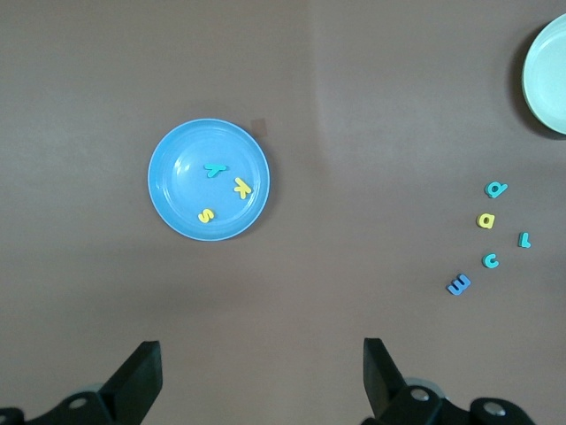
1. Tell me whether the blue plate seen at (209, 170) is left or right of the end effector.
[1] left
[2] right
[1] left
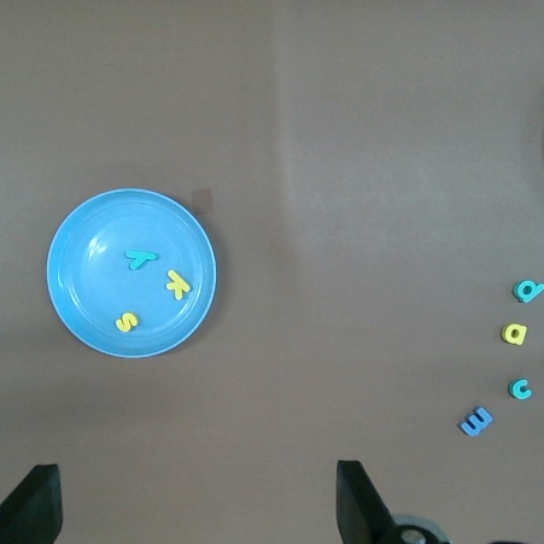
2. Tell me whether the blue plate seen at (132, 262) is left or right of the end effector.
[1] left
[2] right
[1] left
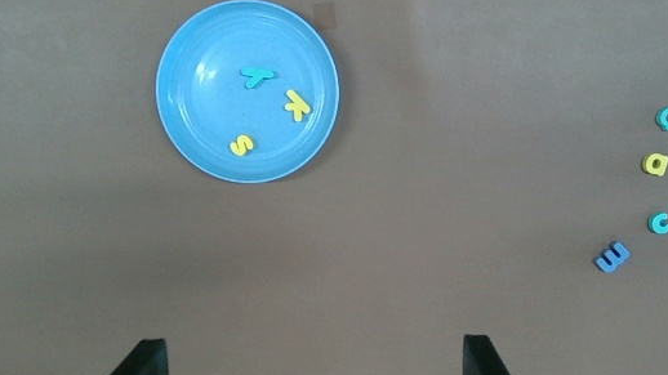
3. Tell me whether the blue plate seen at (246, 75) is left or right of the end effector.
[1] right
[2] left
[2] left
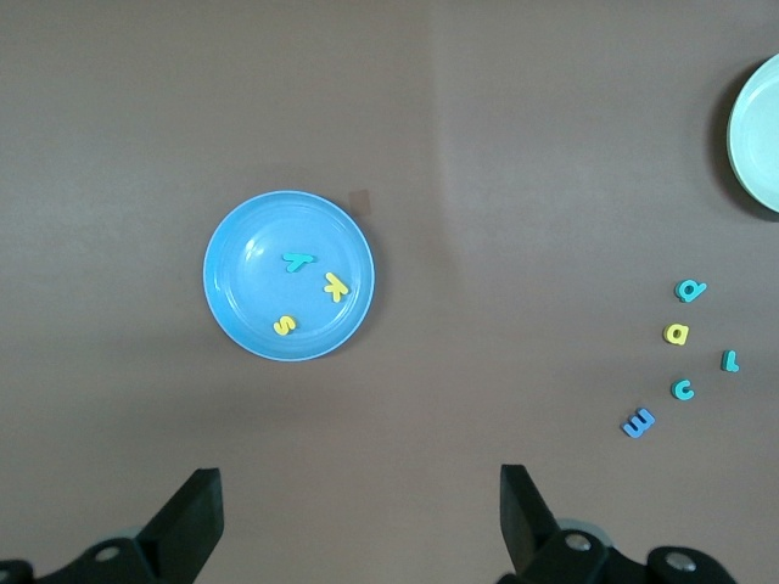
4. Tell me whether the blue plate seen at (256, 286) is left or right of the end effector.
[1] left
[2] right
[1] left
